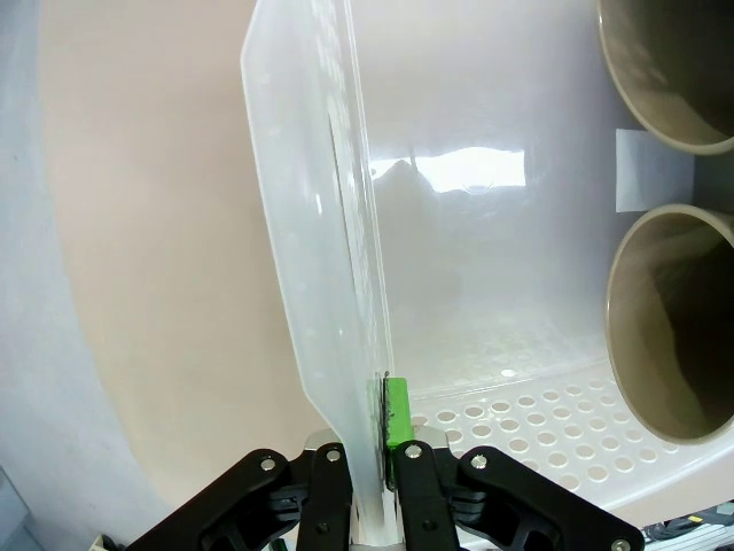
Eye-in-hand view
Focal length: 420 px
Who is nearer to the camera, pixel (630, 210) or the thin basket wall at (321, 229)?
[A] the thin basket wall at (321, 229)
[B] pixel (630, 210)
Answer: [A]
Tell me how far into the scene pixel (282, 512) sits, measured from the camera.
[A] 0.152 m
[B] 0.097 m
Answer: [B]
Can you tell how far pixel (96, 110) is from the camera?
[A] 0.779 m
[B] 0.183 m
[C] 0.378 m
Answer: [B]
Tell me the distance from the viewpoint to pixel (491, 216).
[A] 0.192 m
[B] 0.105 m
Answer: [A]
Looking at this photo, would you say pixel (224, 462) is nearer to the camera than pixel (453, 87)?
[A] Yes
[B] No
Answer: [B]
